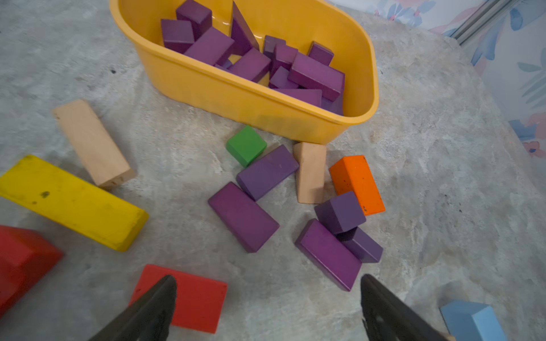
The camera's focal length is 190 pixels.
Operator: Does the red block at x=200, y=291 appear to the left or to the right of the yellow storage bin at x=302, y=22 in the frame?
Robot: left
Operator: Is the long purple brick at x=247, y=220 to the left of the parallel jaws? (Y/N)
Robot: Y
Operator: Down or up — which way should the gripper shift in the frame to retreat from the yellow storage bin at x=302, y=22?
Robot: down
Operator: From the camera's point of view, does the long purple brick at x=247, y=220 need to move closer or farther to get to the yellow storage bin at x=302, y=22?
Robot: farther
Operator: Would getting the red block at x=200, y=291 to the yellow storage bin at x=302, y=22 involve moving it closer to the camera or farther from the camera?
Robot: farther
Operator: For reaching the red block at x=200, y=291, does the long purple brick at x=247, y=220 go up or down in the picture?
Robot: down
